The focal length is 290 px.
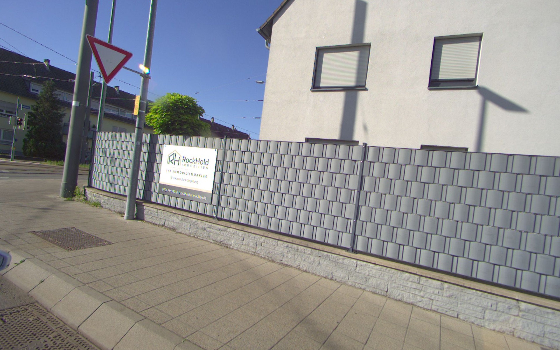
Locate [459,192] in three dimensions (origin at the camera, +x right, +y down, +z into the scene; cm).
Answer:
(214, 11, 345)

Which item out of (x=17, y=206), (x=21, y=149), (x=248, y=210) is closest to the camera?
(x=248, y=210)

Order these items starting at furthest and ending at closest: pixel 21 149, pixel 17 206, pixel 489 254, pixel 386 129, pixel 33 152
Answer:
pixel 21 149, pixel 33 152, pixel 386 129, pixel 17 206, pixel 489 254

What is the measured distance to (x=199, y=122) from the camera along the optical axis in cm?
948

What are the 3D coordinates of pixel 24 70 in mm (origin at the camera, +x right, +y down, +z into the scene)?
(-30414, -12799, 34134)

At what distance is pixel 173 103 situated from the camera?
8606 mm

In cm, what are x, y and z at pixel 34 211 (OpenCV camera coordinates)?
(-512, 58, 597)

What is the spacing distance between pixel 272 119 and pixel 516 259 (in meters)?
8.18

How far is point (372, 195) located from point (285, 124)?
6453 millimetres

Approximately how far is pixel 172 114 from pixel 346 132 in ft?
17.3

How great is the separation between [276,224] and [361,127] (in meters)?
5.42

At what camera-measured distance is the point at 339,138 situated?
9122 mm

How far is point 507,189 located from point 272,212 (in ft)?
10.0

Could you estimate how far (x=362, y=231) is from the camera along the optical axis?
3975 mm

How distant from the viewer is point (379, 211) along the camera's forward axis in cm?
389

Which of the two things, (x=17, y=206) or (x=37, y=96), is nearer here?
(x=17, y=206)

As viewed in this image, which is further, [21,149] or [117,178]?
[21,149]

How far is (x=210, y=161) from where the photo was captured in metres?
5.41

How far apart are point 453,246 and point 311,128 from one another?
21.7ft

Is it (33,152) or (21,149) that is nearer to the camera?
(33,152)

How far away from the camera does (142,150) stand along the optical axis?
21.0ft

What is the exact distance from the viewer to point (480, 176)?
133 inches

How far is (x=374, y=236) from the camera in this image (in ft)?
12.7
